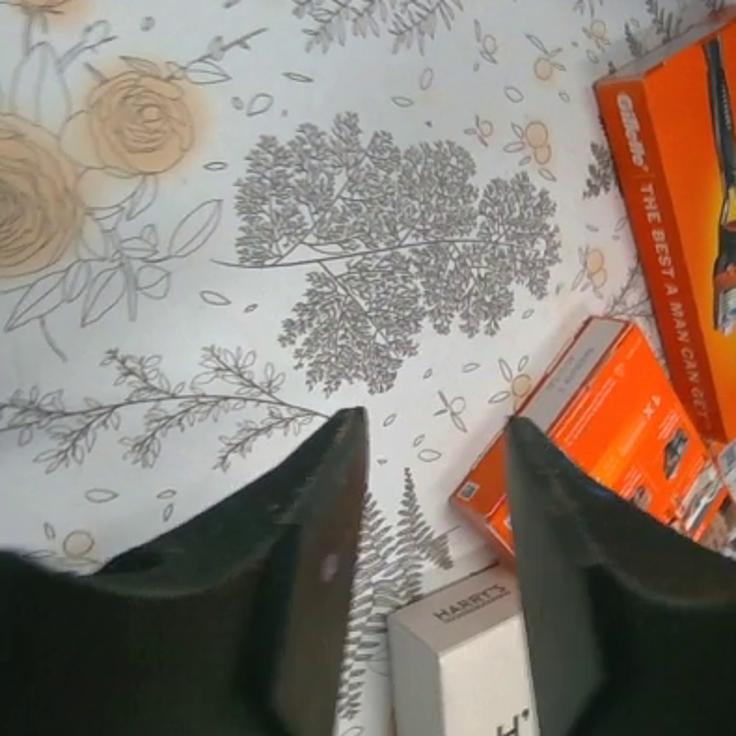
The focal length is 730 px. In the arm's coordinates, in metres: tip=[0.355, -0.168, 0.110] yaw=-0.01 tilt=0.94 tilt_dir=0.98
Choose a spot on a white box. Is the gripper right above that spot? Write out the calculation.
White box: pixel (457, 641)
Going straight down, the gripper lands at: (255, 367)
Error right in the picture ≈ 0.057 m
Error up in the picture ≈ -0.095 m
Picture right, in the arm's axes = (cos(yaw), sin(yaw)) = (cos(-0.01), sin(-0.01)) = (1.000, -0.010)
Picture up, in the arm's axes = (-sin(yaw), cos(yaw)) = (0.010, 1.000)
Move = error right × picture right + error up × picture up = 0.057 × (1.000, -0.010) + (-0.095) × (0.010, 1.000) = (0.056, -0.096) m
Target = tip + move = (0.355, -0.168) + (0.056, -0.096) = (0.411, -0.264) m
Distance to move = √(0.056² + (-0.096)²) = 0.111 m
Lined up (within 0.02 m)? 0.111 ≥ 0.02, so no
